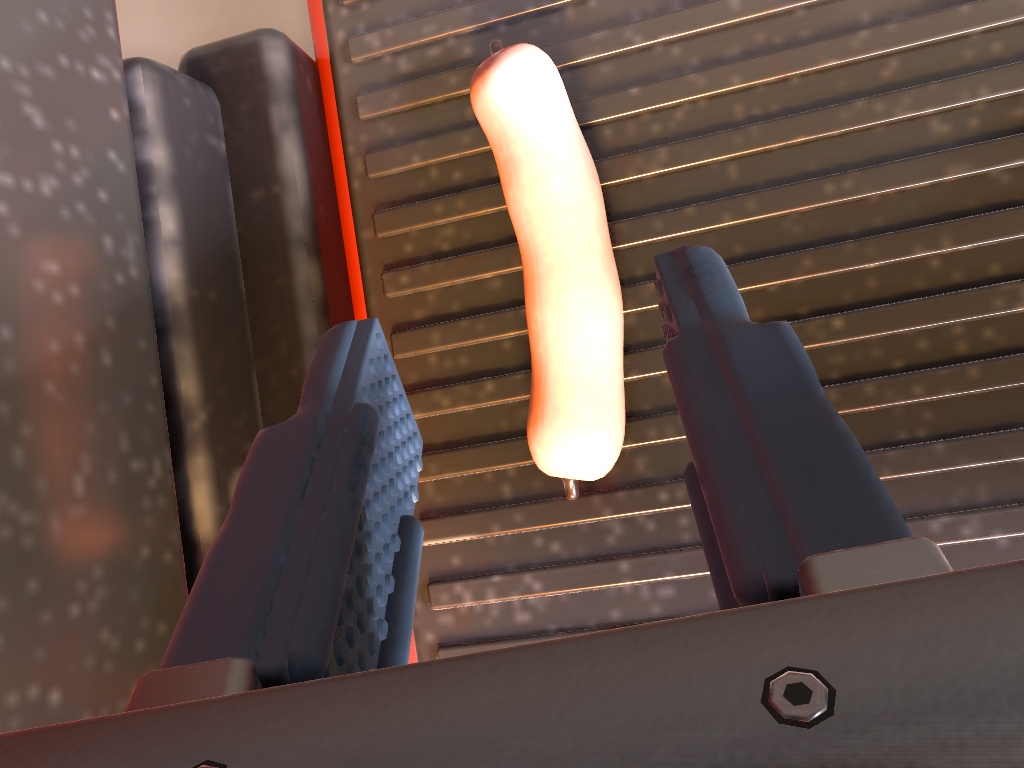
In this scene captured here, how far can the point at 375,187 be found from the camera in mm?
258

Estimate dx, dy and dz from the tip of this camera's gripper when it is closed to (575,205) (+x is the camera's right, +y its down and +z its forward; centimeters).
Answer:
(1.3, -3.9, 6.4)

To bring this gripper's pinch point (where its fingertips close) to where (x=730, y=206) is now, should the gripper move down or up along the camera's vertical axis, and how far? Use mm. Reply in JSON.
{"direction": "up", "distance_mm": 42}

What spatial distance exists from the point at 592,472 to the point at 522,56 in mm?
108

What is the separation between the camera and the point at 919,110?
0.222 metres

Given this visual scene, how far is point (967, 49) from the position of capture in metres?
0.223

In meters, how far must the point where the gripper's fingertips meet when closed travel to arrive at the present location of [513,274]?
0.097

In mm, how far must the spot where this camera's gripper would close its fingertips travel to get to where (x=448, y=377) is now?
99

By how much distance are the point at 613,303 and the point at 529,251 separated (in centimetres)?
2.5

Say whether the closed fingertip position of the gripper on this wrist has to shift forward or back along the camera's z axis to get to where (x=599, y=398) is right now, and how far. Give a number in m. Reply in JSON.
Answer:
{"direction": "forward", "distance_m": 0.060}

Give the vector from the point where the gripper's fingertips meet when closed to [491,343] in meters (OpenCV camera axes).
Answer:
(-0.009, -0.006, 0.094)

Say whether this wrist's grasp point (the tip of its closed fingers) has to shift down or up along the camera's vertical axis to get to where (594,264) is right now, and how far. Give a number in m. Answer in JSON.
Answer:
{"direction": "up", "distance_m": 0.024}

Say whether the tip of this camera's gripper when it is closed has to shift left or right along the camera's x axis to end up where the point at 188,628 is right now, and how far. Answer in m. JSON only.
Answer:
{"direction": "left", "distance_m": 0.038}

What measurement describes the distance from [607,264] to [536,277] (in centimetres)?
1.8

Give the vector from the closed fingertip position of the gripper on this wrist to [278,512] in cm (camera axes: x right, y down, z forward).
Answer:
(-3.2, 2.1, -4.7)

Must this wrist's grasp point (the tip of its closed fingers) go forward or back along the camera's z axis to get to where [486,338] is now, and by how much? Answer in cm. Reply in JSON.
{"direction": "forward", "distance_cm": 9.1}

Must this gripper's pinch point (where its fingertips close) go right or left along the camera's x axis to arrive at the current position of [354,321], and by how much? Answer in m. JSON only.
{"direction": "left", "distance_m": 0.030}

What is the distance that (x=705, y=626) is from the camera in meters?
0.065

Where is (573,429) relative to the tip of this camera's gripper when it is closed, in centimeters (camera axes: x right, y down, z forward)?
(1.2, 1.6, 5.9)

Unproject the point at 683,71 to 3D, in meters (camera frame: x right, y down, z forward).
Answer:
(0.047, -0.086, 0.239)
